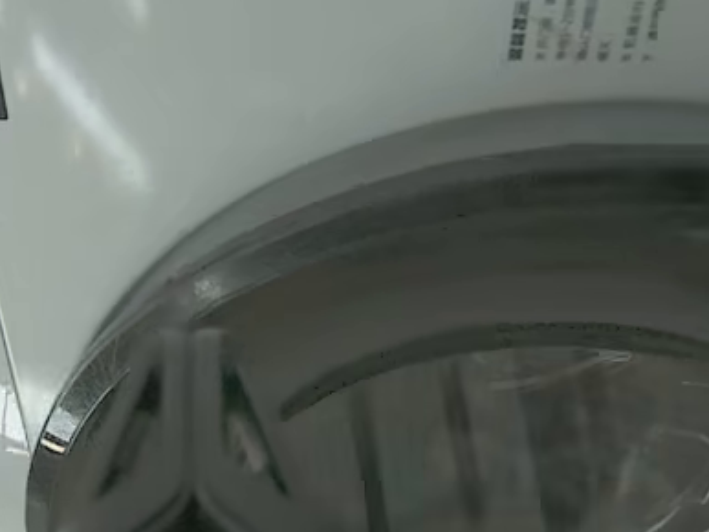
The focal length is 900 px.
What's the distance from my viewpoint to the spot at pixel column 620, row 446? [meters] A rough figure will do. Depth: 0.49 m.
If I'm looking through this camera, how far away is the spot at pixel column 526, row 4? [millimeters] About 313 mm.
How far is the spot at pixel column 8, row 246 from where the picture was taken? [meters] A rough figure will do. It's 0.37 m away.
